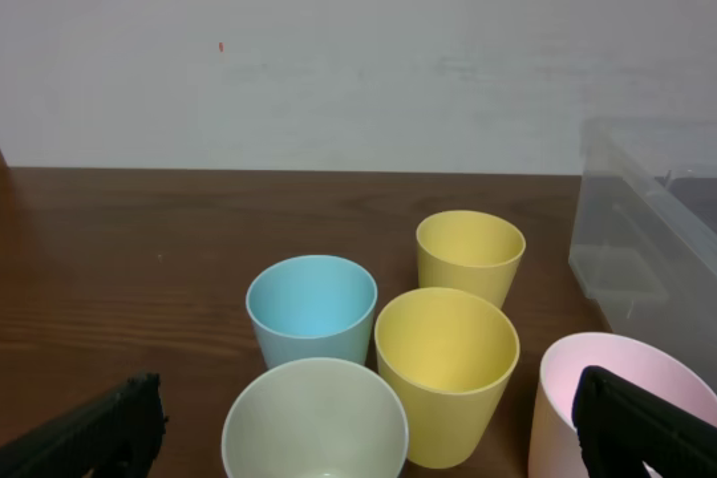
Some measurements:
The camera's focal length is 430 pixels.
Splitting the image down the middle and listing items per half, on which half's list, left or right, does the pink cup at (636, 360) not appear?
left
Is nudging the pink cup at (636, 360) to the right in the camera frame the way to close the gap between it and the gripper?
no
